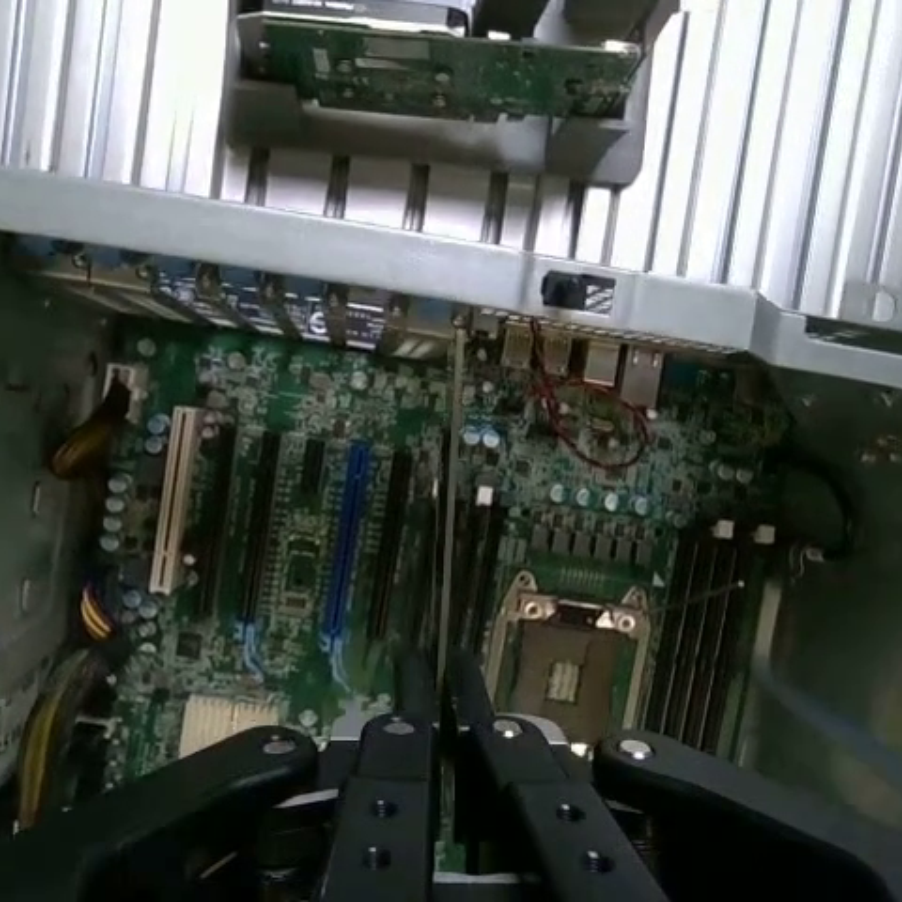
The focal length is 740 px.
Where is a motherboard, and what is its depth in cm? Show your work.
Pixel: (277, 544)
Edge pixels: (98, 555), (762, 555)
Span in the image = 762 - 98 = 664 px
Real span ≈ 32.2 cm
Distance from the camera = focal length * real span / span in the image = 740 * 32.2 / 664 = 35.9 cm
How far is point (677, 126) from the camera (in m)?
0.37
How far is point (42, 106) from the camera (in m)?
0.35
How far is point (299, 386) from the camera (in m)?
0.35
